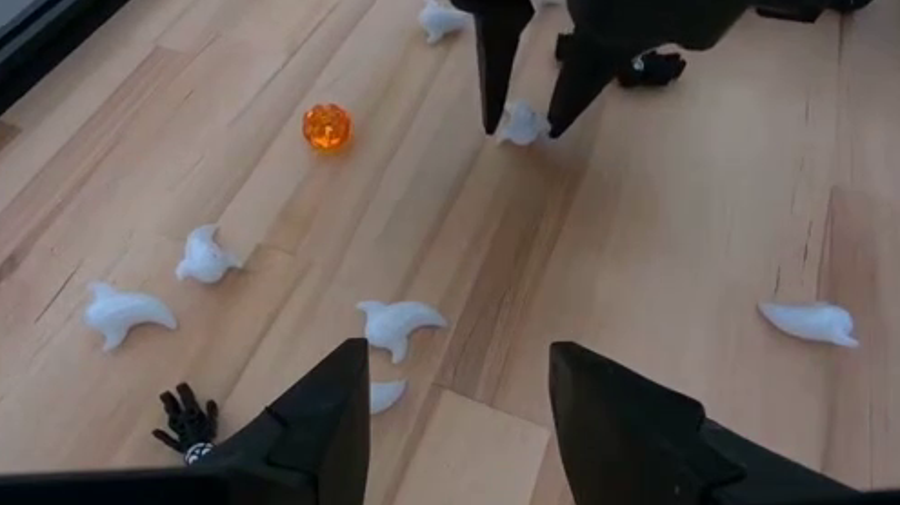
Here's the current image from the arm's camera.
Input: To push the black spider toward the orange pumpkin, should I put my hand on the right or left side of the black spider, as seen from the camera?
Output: Left
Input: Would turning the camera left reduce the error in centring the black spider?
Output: Yes
